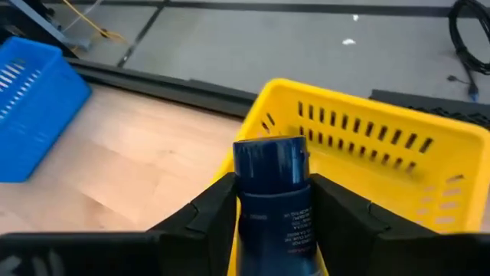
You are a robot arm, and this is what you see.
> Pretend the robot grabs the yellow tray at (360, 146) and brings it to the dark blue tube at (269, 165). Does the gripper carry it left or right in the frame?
left
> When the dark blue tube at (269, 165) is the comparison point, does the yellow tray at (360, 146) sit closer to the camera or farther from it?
farther
